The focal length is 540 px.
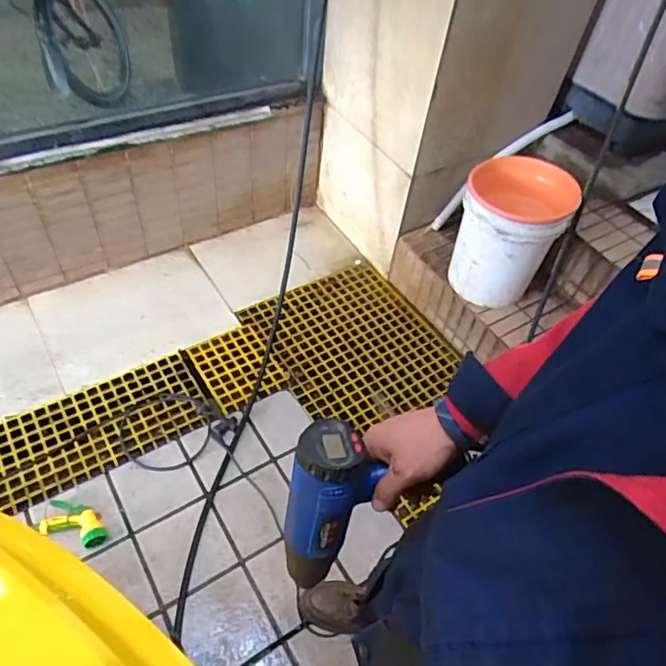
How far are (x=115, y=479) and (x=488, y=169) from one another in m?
1.395

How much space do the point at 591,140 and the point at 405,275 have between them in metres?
0.809

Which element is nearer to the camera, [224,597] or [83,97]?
[224,597]

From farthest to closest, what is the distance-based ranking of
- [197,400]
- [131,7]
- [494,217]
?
[131,7] → [197,400] → [494,217]

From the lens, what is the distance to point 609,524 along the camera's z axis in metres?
0.224

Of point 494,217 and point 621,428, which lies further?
point 494,217

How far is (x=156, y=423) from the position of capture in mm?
1646

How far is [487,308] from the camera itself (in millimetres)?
1712

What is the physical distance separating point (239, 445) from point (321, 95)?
122.2 cm

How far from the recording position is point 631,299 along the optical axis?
276mm

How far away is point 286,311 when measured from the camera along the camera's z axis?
6.383 ft

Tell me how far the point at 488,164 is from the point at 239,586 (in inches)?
53.09

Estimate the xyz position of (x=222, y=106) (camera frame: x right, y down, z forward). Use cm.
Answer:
(-37.3, -76.4, 180.8)

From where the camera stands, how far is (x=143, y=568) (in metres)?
1.358

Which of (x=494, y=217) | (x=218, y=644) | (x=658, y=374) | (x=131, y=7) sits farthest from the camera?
(x=131, y=7)

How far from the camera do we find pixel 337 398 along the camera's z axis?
5.754 ft

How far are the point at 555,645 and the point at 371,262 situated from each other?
75.14 inches

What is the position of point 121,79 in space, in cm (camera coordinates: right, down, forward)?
(-83.2, -99.9, 211.4)

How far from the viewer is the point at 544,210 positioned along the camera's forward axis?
4.785 feet

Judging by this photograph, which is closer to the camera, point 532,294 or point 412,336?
point 532,294

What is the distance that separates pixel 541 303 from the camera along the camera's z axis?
1718 mm

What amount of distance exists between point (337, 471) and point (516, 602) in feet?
0.824

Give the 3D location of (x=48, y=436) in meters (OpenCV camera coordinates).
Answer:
(-0.847, 0.307, 1.599)
